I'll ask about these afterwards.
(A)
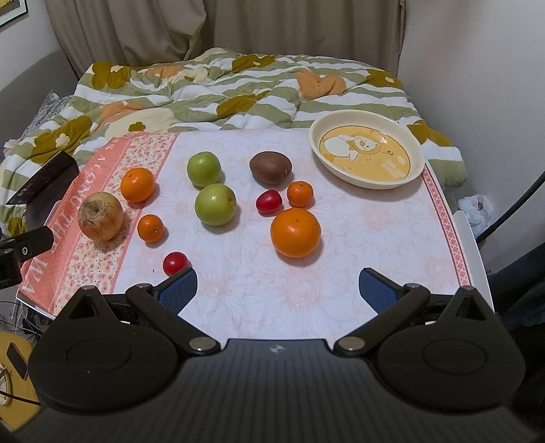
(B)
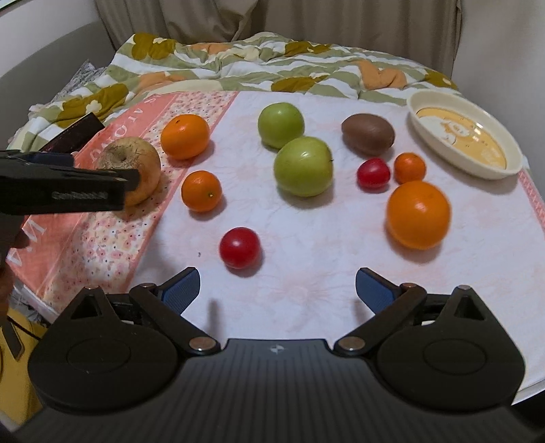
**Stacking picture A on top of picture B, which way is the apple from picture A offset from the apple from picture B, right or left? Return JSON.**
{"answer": "left"}

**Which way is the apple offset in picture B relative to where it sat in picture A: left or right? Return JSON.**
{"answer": "right"}

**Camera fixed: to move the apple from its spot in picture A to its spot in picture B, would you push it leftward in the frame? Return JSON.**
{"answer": "no"}

